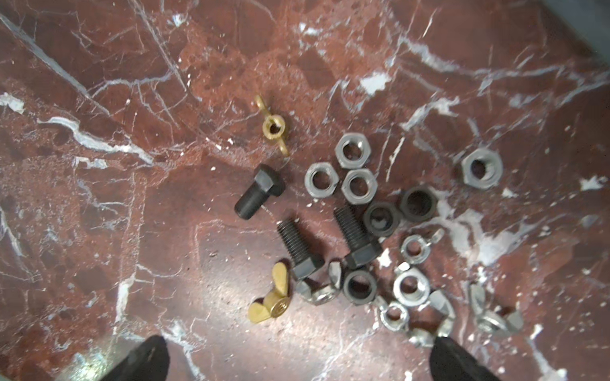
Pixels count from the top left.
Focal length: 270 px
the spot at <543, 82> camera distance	195 millimetres.
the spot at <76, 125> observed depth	248 millimetres.
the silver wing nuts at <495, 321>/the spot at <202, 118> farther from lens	The spot at <202, 118>.
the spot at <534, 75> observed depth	196 millimetres.
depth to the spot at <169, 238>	230 millimetres.
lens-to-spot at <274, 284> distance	215 millimetres.
